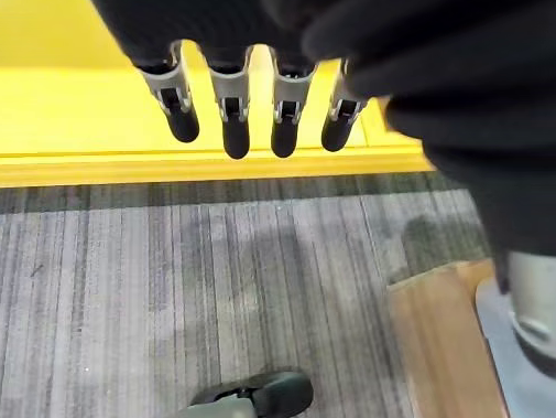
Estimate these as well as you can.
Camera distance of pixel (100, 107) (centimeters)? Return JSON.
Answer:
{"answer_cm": 46.4}
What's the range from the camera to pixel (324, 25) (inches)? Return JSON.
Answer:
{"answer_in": 2.7}
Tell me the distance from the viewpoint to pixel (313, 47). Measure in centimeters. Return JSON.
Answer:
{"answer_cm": 8.5}
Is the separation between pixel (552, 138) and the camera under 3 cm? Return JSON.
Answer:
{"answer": false}
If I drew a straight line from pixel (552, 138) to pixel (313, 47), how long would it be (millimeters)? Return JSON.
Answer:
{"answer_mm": 58}
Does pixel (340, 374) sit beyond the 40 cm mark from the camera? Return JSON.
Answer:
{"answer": true}
